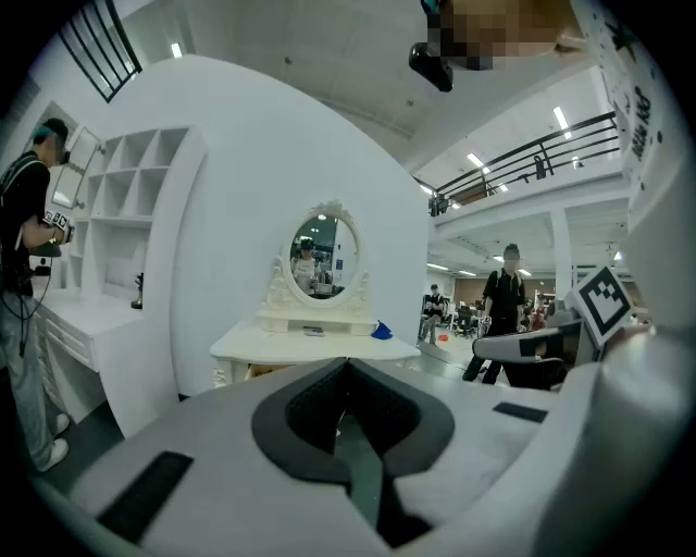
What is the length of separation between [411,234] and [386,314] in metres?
0.707

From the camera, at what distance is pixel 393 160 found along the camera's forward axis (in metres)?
1.275

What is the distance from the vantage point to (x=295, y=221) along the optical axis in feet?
3.293

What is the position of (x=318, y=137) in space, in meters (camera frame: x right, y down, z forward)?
(-0.227, -1.095, 1.038)

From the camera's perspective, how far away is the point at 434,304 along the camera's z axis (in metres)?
3.911

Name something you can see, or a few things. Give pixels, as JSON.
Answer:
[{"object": "person", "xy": [20, 235]}]

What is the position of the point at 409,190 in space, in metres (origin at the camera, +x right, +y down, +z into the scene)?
(0.558, -0.788, 1.327)

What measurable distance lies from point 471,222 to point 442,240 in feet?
3.248

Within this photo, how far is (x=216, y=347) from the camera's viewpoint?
523 mm

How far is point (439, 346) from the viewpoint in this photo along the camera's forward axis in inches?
141.39

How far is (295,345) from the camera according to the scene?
2.359 ft

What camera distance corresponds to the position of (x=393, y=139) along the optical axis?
433.9 centimetres

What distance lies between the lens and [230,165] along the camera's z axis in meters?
0.850

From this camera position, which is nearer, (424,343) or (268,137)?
(268,137)

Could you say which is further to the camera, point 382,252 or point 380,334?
point 382,252

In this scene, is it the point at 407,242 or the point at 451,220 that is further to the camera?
the point at 451,220

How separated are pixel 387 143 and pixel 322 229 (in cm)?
537.6

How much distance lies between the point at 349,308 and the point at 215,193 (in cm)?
118.7
